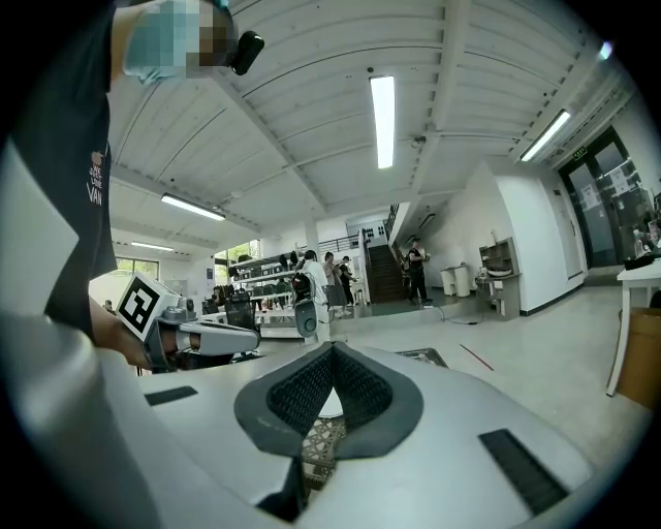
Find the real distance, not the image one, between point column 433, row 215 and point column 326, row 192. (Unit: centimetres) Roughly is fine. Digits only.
310
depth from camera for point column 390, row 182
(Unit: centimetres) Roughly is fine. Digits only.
286
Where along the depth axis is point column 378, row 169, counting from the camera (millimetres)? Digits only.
2470
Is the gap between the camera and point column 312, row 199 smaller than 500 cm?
yes
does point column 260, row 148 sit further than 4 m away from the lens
no
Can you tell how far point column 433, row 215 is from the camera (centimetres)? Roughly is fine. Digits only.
388
